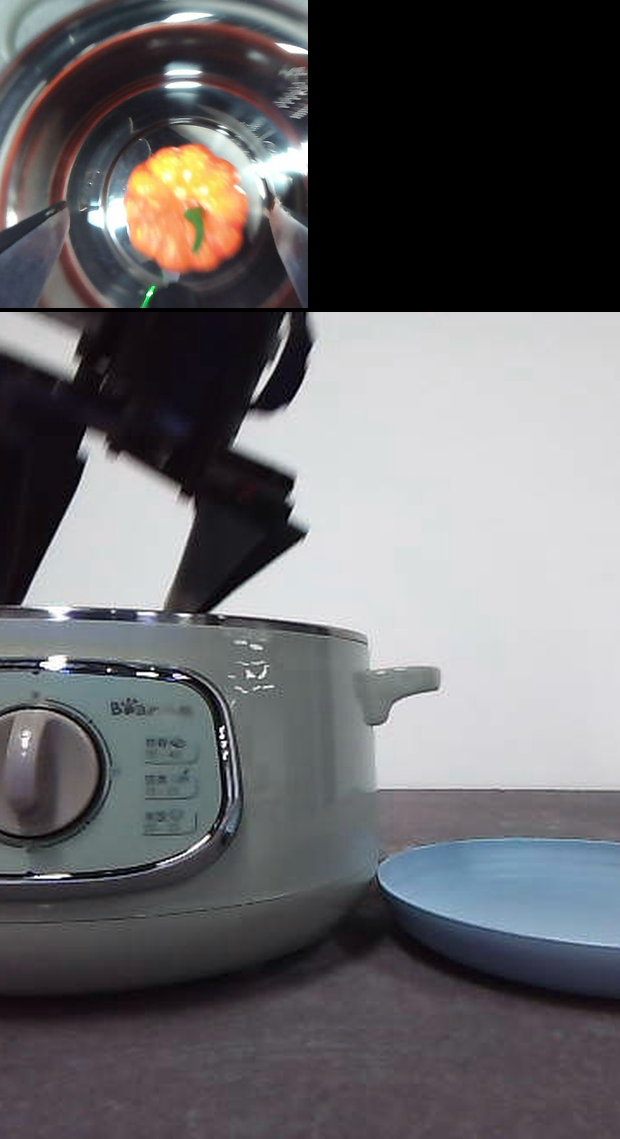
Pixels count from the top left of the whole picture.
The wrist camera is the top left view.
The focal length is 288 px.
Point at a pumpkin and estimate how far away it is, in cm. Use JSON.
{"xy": [185, 205], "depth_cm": 15.9}
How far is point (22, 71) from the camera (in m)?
0.162
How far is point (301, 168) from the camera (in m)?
0.211
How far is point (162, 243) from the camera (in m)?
0.160
